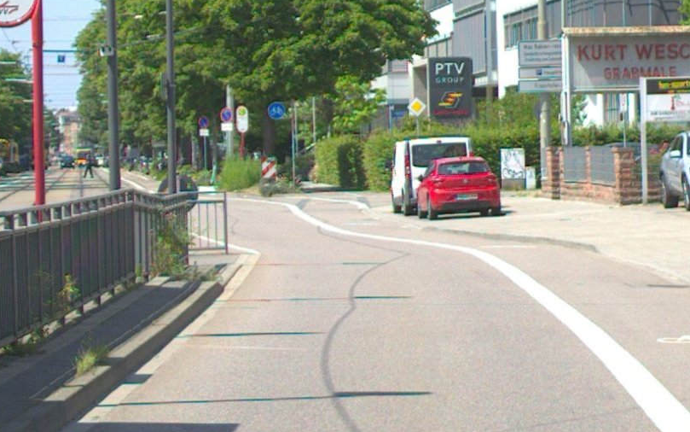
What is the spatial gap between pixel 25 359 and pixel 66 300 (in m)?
1.93

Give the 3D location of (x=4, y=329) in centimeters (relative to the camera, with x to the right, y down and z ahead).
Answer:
(-207, 69, 1792)

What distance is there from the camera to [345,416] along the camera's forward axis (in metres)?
16.9

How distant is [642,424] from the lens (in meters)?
16.3

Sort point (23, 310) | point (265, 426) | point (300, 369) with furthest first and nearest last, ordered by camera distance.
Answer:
point (300, 369) > point (23, 310) > point (265, 426)

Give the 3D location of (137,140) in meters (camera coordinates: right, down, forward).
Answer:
(-2.04, -0.74, 28.88)

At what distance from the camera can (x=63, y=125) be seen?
23.0 meters

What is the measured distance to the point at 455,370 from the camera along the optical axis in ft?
65.8

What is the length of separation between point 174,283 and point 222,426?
1293 cm

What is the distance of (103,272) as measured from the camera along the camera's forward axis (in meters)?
23.9

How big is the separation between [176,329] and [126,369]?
13.1 feet

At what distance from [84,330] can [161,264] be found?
23.6ft

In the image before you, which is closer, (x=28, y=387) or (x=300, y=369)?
(x=28, y=387)

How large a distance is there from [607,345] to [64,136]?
4548mm

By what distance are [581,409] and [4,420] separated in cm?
362

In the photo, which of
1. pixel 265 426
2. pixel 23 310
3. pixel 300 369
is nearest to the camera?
pixel 265 426

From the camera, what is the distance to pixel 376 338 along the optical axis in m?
23.4

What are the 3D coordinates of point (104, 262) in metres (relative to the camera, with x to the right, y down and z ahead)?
(-1.93, 0.37, 23.67)

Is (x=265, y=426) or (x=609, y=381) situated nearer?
(x=265, y=426)

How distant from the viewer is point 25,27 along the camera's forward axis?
75.8 feet

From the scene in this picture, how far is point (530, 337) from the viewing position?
76.9ft

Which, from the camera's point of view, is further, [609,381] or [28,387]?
[609,381]

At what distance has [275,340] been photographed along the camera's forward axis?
2325 cm
